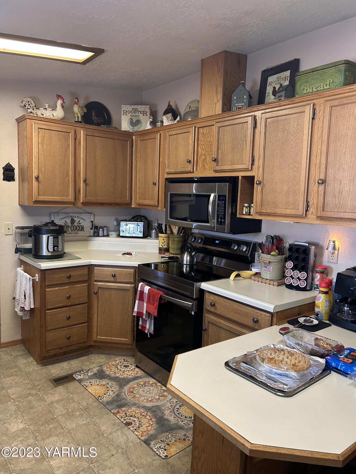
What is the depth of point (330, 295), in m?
2.273
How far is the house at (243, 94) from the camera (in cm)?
275.8
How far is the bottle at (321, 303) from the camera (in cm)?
220.7
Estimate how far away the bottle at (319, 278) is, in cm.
243.6
